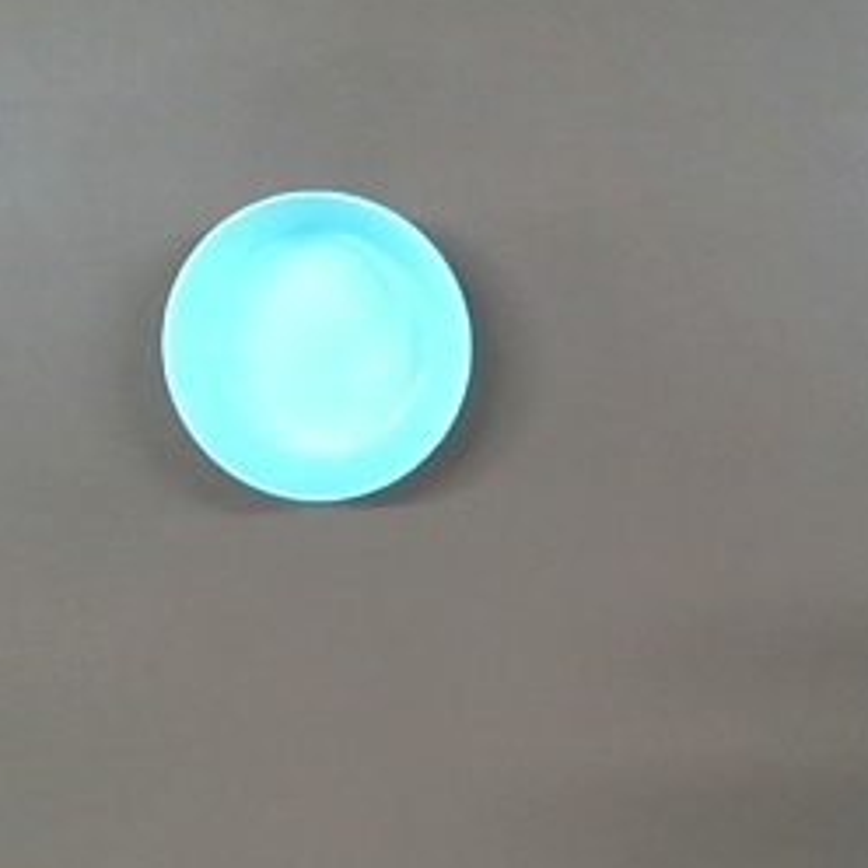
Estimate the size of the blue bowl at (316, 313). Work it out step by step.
Physical size ≈ 12.4 cm
Edges: (248, 207), (387, 486)
Apparent size = √((387 − 248)² + (486 − 207)²) = 312 px
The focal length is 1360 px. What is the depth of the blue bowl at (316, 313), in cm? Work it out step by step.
Distance from the camera = focal length × physical size / apparent size = 1360 × 12.4 / 312 = 54.1 cm
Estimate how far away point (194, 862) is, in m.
0.606
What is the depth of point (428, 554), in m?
0.588
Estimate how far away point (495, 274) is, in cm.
57.0
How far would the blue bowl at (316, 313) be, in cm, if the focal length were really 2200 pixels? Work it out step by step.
Distance from the camera = focal length × physical size / apparent size = 2200 × 12.4 / 312 = 87.4 cm
